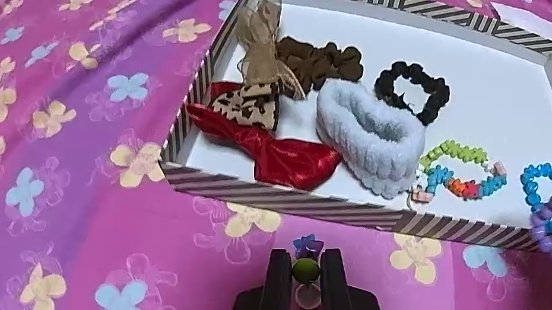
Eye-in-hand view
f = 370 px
Looking at the gripper camera image, is the white scrunchie seen at x=381, y=141 narrower than 100 mm? (Y/N)
Y
Left or right: in which direction does the white scrunchie seen at x=381, y=141 need to move to be horizontally centred, with the camera kept still?
left
Tell me if the white scrunchie seen at x=381, y=141 is up or down from the black scrunchie seen at x=437, y=88 in this photo.
down
